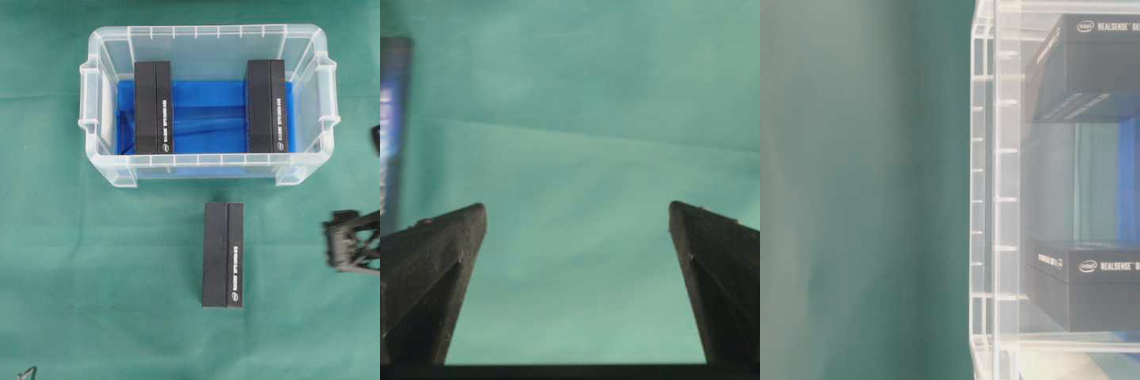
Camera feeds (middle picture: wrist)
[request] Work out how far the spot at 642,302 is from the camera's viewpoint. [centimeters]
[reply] 39.1 centimeters
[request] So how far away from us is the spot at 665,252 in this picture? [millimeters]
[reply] 379 millimeters
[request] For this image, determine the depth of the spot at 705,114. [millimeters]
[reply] 351 millimeters
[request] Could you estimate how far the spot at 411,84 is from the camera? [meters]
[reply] 0.358 meters
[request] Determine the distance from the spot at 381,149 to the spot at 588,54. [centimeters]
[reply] 14.7 centimeters
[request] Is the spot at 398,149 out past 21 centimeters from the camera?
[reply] yes
